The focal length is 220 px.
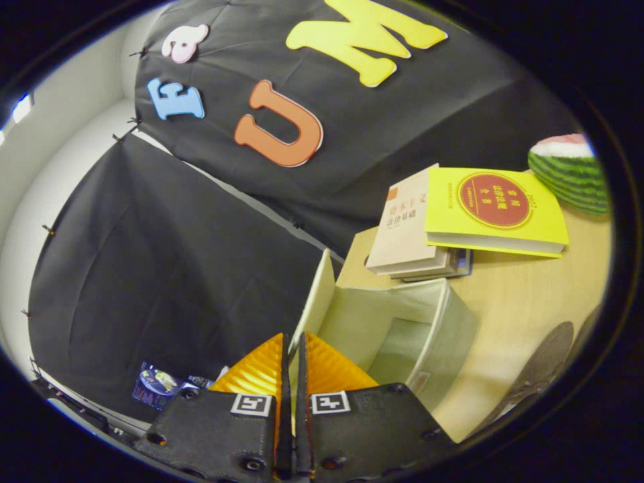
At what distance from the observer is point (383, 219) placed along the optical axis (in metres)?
0.518

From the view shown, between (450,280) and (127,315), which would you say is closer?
(450,280)

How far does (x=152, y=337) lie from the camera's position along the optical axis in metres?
0.655

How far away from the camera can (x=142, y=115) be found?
73.4 cm

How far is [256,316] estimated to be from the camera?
86.2 centimetres

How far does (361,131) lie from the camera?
0.543 meters

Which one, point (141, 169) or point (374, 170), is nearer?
point (374, 170)

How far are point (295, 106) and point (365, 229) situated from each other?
0.577 m

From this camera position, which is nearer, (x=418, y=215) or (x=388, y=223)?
(x=418, y=215)

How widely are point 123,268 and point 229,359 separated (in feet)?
2.214

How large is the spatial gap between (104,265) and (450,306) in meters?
1.193

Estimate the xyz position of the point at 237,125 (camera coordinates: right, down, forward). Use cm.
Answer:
(-29.8, -50.7, 67.5)

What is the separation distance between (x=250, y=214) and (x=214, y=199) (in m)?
0.193

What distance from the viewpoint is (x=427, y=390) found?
6.54 inches

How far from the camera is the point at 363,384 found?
0.076 metres

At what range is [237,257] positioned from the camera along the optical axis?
34.98 inches

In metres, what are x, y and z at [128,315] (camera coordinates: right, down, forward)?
(-0.834, 0.371, 0.628)
